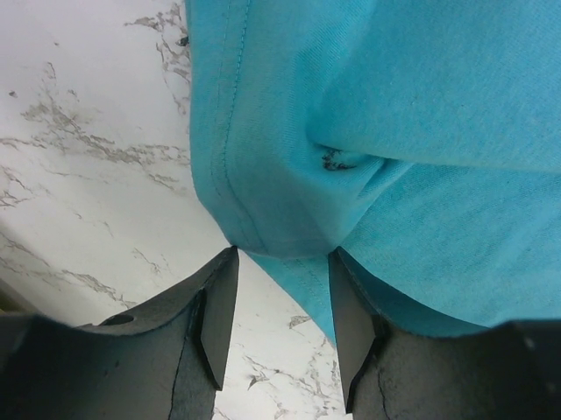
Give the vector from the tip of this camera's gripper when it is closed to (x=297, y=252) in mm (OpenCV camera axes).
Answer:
(7, -2, -9)

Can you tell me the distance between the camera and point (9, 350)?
3.2cm

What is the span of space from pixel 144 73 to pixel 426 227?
12.5cm

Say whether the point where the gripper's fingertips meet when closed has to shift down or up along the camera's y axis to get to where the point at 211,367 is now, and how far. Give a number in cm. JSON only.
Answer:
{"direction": "down", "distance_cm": 2.5}

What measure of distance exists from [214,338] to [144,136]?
0.300 ft

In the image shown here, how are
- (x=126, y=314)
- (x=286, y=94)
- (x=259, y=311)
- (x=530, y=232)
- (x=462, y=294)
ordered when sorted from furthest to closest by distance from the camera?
(x=259, y=311), (x=462, y=294), (x=530, y=232), (x=286, y=94), (x=126, y=314)

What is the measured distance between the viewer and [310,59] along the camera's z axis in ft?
0.330

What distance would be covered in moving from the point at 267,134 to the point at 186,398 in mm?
74

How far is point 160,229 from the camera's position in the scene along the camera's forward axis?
17.0cm

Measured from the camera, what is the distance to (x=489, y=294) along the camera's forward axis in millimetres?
146

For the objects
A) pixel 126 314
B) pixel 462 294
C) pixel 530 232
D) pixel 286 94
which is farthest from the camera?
pixel 462 294

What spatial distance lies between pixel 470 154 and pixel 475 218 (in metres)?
0.040

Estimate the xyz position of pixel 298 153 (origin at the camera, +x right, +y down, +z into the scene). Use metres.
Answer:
(0.004, -0.019, 0.110)

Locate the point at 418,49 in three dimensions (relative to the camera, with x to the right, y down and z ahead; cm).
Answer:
(3.7, -4.5, 9.4)

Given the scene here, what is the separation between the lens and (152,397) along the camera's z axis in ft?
0.201

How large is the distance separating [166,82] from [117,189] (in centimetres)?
6.1

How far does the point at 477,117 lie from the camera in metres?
0.094

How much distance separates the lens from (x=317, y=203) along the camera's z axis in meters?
0.119

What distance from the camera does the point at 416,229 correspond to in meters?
0.136

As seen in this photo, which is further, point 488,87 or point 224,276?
point 224,276

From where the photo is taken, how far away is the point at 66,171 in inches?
6.48

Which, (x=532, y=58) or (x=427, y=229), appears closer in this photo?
(x=532, y=58)

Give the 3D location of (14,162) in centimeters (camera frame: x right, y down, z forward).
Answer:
(-13.5, -2.4, 16.9)

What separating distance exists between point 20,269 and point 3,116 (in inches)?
4.10

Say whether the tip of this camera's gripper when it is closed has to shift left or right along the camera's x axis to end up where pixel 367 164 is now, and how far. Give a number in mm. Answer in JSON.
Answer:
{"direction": "right", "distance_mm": 30}

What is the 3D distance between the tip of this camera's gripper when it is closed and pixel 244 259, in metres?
0.026
